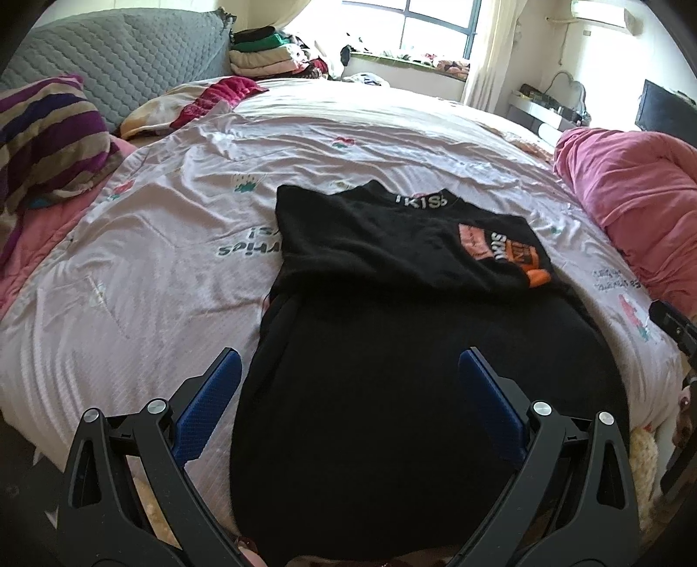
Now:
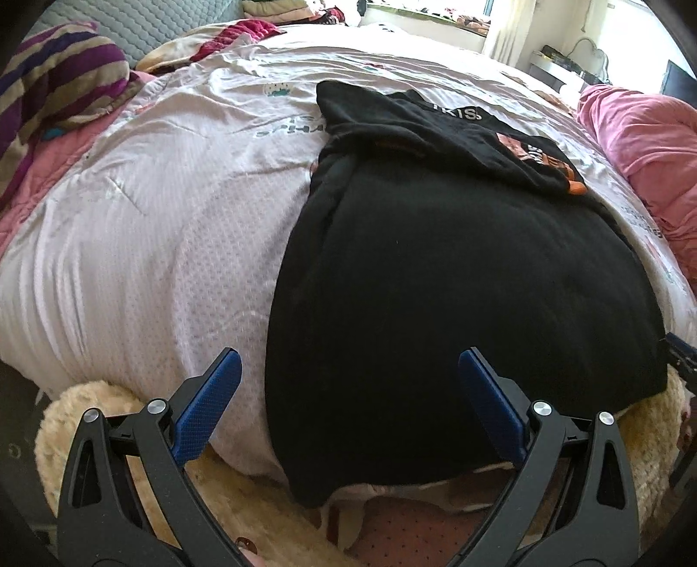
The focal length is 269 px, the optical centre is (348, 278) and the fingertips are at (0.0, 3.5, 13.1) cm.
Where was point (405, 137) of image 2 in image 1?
[349, 270]
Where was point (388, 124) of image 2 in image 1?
[336, 249]
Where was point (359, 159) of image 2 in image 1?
[302, 302]
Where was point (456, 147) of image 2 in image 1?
[403, 271]
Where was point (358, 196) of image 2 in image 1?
[297, 349]
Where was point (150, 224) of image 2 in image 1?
[131, 349]
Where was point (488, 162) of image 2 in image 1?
[437, 280]
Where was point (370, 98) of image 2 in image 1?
[326, 207]
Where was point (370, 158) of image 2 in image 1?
[314, 296]
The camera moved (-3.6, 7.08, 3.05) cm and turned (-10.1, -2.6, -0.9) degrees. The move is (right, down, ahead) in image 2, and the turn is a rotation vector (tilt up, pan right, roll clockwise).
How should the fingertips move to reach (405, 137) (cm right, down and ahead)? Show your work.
Same point in image 1: (349, 270)
Lens distortion: too large to triangulate
Depth by eye: about 20.4 cm
Right of the camera: about 4.9 cm
Down from the camera: about -12.0 cm
Offset = (right, down, depth) - fingertips = (4.9, -12.0, 20.4) - (0.0, 3.5, 13.1) = (4.9, -15.5, 7.3) cm
Between the fingers? no
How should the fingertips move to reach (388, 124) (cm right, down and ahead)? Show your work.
Same point in image 1: (336, 249)
Lens distortion: too large to triangulate
Depth by eye: about 22.4 cm
Right of the camera: about 3.8 cm
Down from the camera: about -14.6 cm
Offset = (right, down, depth) - fingertips = (3.8, -14.6, 22.4) - (0.0, 3.5, 13.1) = (3.8, -18.1, 9.3) cm
Between the fingers? no
